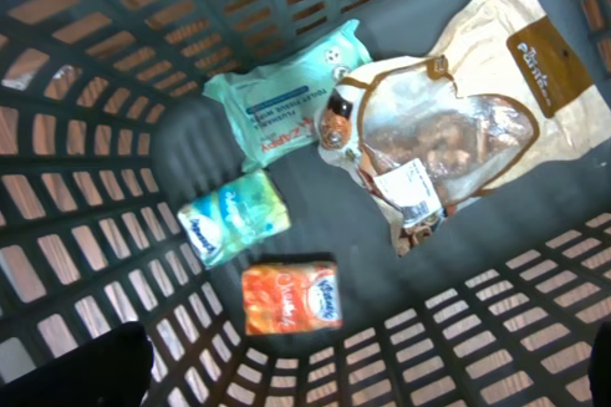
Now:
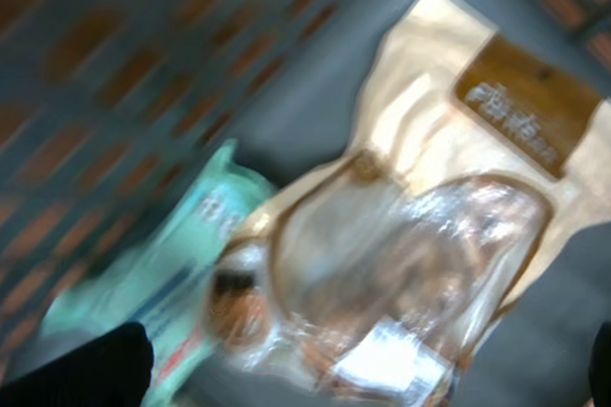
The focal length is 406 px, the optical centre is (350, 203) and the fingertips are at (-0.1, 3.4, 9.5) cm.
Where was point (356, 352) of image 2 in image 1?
[393, 173]
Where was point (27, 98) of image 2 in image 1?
out of view
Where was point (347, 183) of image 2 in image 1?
[424, 72]
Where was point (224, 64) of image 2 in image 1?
out of view
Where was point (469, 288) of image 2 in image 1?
[471, 164]
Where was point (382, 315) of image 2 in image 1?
[416, 158]
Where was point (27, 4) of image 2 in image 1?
out of view
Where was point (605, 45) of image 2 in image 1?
[609, 47]
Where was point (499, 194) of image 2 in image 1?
[511, 114]
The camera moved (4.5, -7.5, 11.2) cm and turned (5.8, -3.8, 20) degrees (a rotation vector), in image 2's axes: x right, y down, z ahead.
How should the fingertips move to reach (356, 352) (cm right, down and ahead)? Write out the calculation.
Same point in image 1: (393, 173)
Lens distortion: small
Corrected for the turn = (393, 173) rotated by (-5.8, 3.8, -20) degrees = (414, 196)
Shift in y = 196 − 352 = -156 px
Pixels from centre = 196 − 203 = -7 px
Depth = (focal length × move down − pixels from centre × move ahead) ÷ shift = (406 × (-7.5) − (-7) × 11.2) ÷ (-156) = (-3045 − (-78.4)) ÷ (-156) = -2966.6 ÷ (-156) = 19.0 cm
Right of the camera = (x − centre x) × depth ÷ focal length = (356 − 350) × 19.0 ÷ 406 = 0.3 cm
Down from the camera = (y − centre y) × depth ÷ focal length = (352 − 203) × 19.0 ÷ 406 = 7.0 cm
Offset = (right, down, depth) − fingertips = (0.3, 7.0, 19.0) − (-0.1, 3.4, 9.5) = (0.4, 3.6, 9.5) cm
If I closed now, would that point be between the fingertips? no
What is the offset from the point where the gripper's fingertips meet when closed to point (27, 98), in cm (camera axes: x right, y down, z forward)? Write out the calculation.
Same point in image 1: out of view, so can't triangulate
Estimated depth ≈ 11.1 cm
Right of the camera ≈ -9.0 cm
Down from the camera ≈ -2.9 cm
Offset = (right, down, depth) − fingertips = (-9.0, -2.9, 11.1) − (-0.1, 3.4, 9.5) = (-8.9, -6.3, 1.6) cm
If I closed now, would that point be between the fingertips? no
